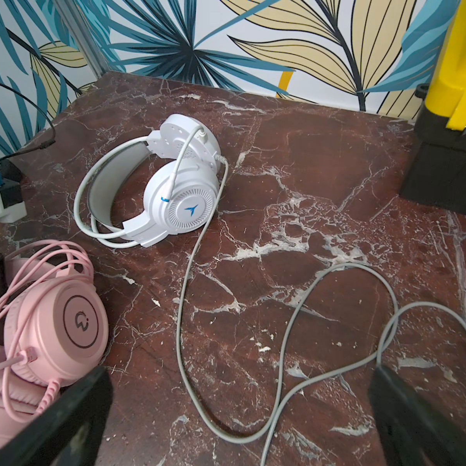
Prompt: If the white headphones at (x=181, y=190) slid straight away from the gripper, which way would it move across this image, right or left? Answer in JSON.
Response: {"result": "left"}

Prompt: For 'the gripper does not have the white headphones on its ___ side' to be accurate in the camera view, which word goes in the blank, right or left? Answer in JSON.
Response: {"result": "right"}

